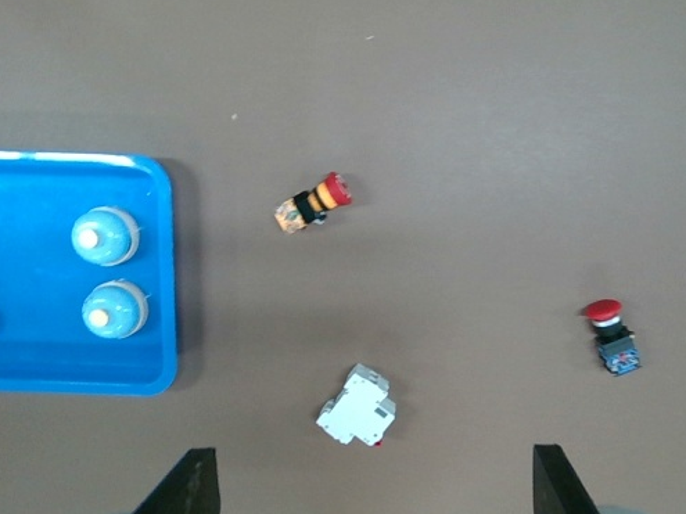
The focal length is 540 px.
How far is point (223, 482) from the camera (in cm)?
64.2
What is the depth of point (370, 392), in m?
0.585
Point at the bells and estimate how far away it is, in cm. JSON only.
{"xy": [103, 237], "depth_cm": 55.7}
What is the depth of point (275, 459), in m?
0.636
